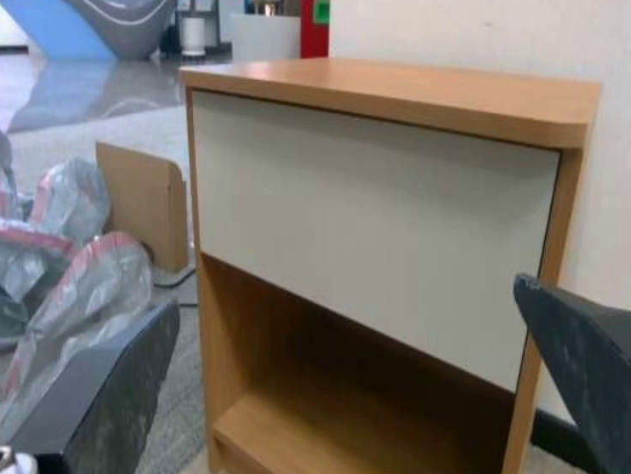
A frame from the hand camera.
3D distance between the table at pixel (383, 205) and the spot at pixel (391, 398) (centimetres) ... 37
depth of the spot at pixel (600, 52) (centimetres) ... 55
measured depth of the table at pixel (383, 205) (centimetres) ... 38
